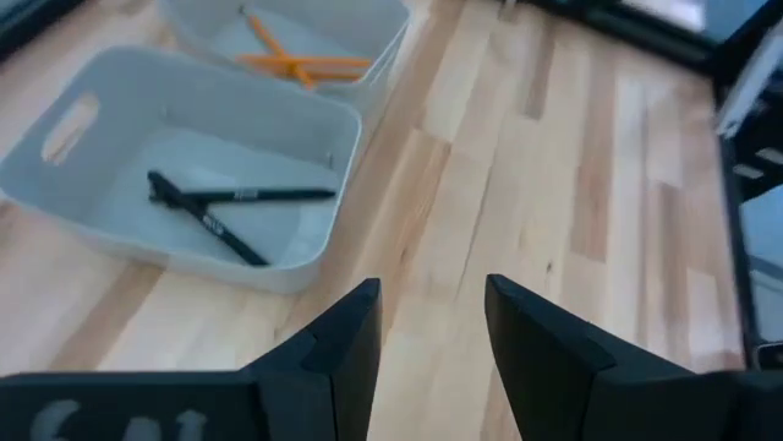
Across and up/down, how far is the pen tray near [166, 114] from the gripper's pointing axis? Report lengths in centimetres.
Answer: It's 20.8 cm to the left and 2.9 cm up in the gripper's frame.
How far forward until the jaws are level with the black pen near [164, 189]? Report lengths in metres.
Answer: Something like 0.198 m.
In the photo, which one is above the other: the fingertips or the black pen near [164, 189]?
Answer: In the photo, the black pen near [164, 189] is above the fingertips.
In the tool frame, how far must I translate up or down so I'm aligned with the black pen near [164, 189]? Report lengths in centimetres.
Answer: Go 2.3 cm down.
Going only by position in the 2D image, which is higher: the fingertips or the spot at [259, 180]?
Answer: The spot at [259, 180] is higher in the 2D image.
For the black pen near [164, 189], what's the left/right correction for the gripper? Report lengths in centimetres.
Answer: Close to 18.9 cm to the left.
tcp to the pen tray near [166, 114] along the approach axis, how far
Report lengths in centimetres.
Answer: Approximately 25.3 cm.
